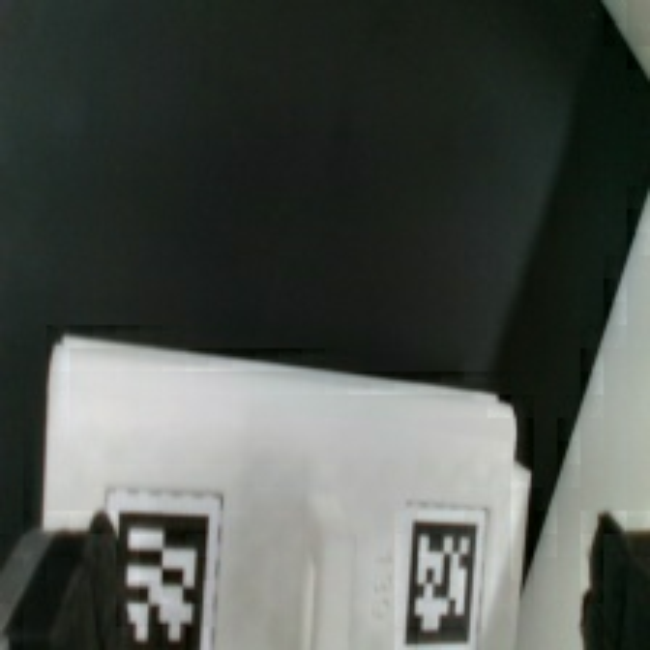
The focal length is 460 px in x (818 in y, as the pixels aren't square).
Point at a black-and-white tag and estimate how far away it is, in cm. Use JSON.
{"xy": [166, 544], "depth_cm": 10.8}
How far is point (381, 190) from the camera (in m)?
0.13
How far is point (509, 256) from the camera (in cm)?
14.1
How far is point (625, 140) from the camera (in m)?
0.15
